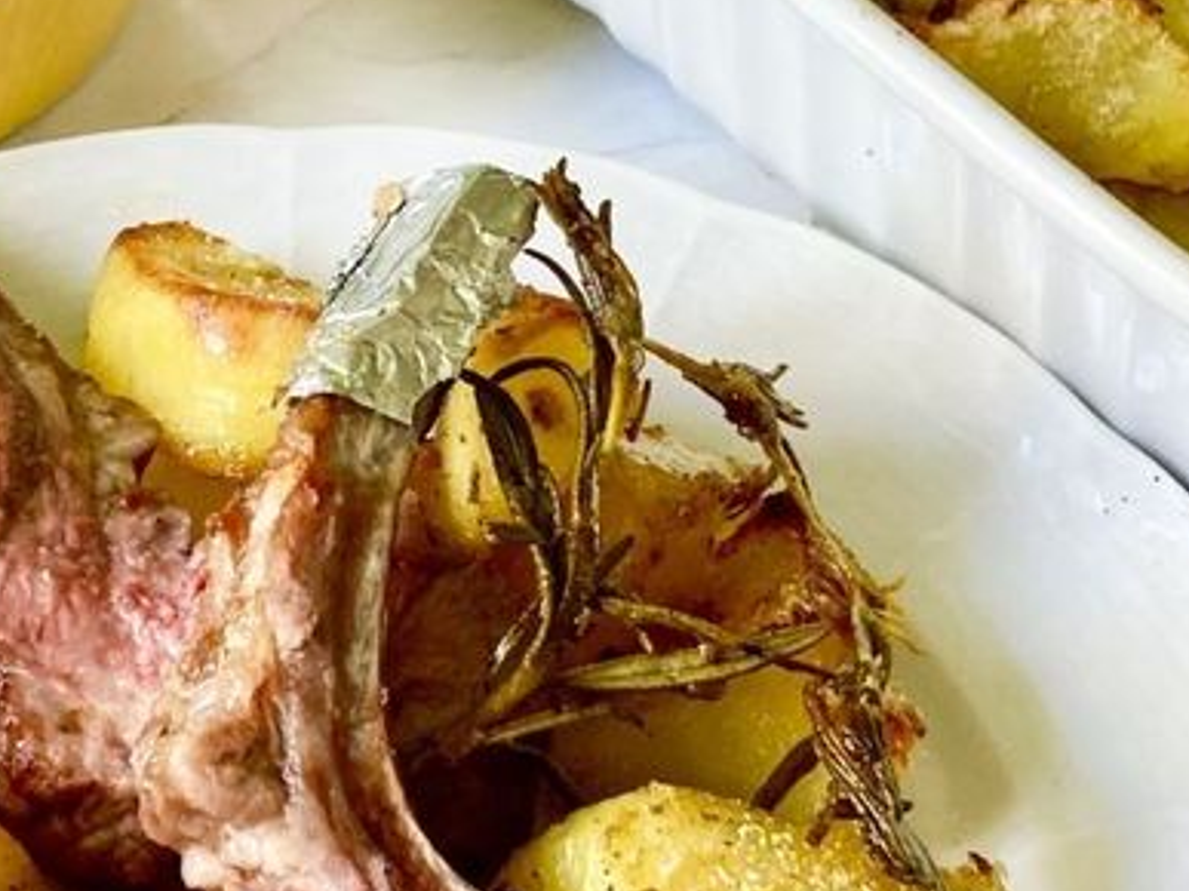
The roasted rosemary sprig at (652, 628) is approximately 52 millimeters in width.
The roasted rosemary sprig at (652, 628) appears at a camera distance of 594 millimeters.
